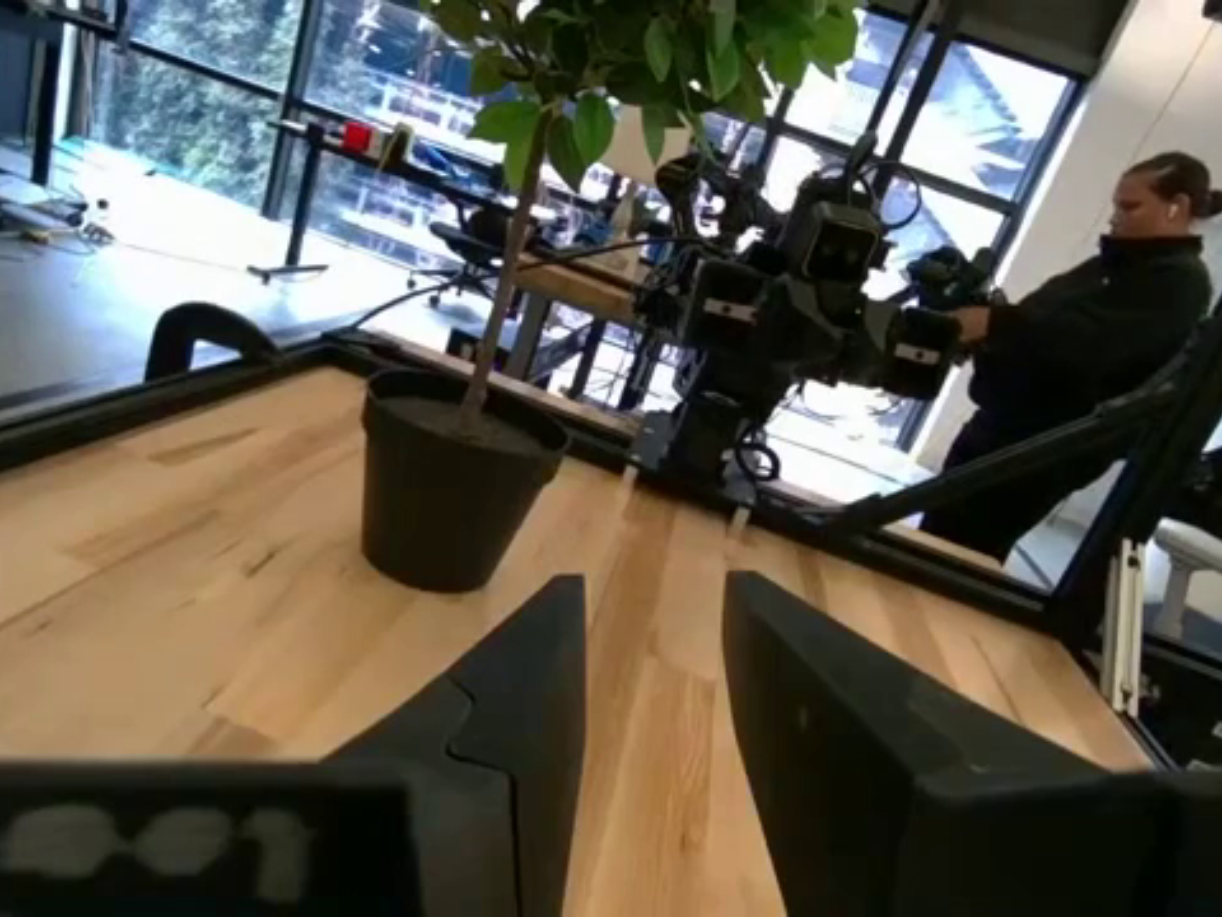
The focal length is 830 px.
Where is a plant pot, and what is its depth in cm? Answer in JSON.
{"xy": [449, 487], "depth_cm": 43.9}
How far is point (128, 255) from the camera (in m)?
3.948
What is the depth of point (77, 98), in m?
4.486
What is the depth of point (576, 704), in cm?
8.6
